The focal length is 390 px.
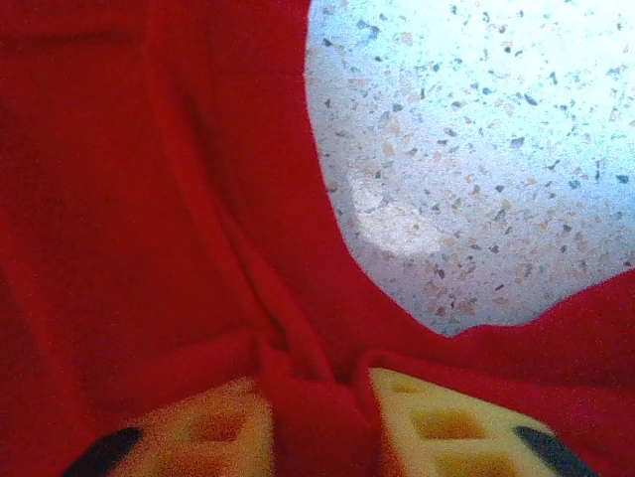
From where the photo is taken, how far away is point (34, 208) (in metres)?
0.087

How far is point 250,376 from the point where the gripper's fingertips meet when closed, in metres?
0.019

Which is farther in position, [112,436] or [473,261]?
[473,261]

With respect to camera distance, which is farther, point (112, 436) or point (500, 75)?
point (500, 75)

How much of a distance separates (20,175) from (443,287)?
0.339ft

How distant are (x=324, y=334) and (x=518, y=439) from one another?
1.70 inches

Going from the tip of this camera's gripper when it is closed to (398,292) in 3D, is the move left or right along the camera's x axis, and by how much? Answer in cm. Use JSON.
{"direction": "right", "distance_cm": 1.9}

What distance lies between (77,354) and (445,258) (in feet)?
0.299

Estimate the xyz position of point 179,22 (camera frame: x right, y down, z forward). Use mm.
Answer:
(-32, -50, 88)

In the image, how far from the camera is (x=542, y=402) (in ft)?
0.297

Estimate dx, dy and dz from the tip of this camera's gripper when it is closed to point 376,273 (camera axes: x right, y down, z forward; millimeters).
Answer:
(13, -27, 4)

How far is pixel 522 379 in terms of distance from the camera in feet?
0.309

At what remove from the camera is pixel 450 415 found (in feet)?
0.231

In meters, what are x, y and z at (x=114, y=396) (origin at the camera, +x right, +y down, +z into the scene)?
(-0.047, 0.035, 0.088)

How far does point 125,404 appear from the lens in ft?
0.290

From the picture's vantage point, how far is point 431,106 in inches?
3.84

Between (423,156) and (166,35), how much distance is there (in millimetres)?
67

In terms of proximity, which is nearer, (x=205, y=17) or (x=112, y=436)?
(x=112, y=436)

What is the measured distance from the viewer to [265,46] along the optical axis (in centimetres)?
8.9

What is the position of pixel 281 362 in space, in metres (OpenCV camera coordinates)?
(-0.008, 0.026, 0.085)

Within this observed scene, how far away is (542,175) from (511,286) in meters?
0.030

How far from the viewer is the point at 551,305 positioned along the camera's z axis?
102mm

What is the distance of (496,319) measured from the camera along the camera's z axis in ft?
0.331

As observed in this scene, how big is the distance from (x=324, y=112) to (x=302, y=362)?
5.9 cm
